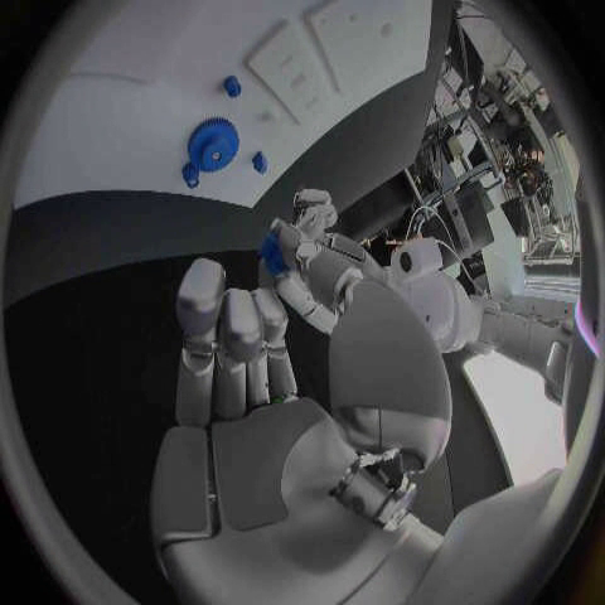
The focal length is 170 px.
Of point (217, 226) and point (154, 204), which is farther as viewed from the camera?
point (217, 226)

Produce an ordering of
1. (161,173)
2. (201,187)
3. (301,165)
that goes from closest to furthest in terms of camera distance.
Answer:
(161,173) → (201,187) → (301,165)

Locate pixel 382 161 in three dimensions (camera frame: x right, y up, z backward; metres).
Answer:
(0.242, 0.321, -0.390)

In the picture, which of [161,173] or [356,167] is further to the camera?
[356,167]

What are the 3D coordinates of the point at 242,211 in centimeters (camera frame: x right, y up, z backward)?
(-11.4, 14.9, -32.1)

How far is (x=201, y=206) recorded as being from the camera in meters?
0.24

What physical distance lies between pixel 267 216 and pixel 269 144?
8.05 inches

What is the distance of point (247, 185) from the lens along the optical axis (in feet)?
0.84

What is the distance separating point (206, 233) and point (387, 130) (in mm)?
425

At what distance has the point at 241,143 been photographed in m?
0.17

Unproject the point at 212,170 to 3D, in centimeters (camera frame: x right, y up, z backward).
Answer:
(-10.3, 12.6, -16.7)

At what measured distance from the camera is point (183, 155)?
0.459ft

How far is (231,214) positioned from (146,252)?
0.18 meters

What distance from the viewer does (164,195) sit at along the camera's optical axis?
0.17 m

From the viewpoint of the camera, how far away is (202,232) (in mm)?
302

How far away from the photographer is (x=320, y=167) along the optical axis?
315 mm

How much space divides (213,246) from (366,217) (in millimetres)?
1320

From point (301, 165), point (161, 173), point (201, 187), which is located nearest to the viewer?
point (161, 173)

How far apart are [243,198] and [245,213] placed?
56mm

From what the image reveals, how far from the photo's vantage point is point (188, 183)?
160 millimetres

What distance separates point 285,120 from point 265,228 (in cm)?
30.0

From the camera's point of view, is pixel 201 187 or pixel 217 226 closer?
pixel 201 187

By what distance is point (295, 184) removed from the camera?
0.34 m
